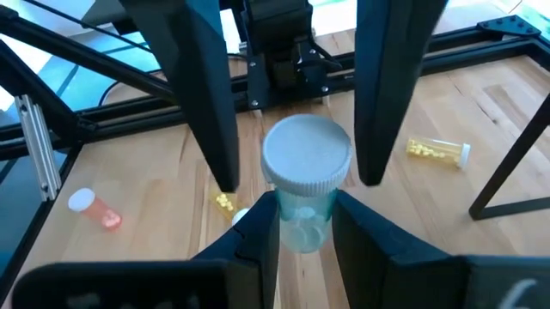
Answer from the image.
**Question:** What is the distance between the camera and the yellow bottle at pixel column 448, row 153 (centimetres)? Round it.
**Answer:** 33 centimeters.

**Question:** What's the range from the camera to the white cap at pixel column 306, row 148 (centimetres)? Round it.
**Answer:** 8 centimeters.

